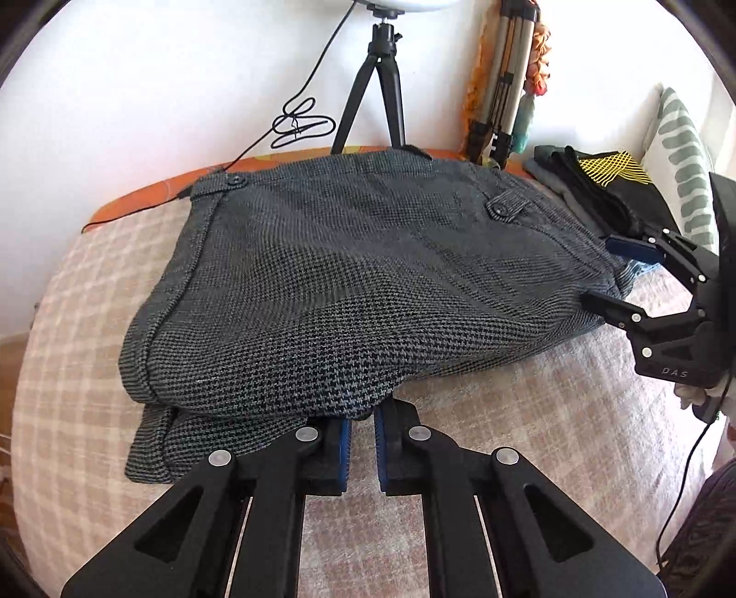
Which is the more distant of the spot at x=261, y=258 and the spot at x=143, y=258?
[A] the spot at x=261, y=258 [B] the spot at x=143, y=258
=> [B]
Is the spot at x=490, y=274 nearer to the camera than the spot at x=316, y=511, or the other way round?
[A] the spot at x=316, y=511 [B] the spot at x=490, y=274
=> [A]
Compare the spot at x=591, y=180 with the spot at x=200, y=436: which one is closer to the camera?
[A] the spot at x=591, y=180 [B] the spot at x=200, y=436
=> [B]
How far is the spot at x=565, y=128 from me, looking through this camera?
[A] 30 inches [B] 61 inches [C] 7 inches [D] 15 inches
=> [D]
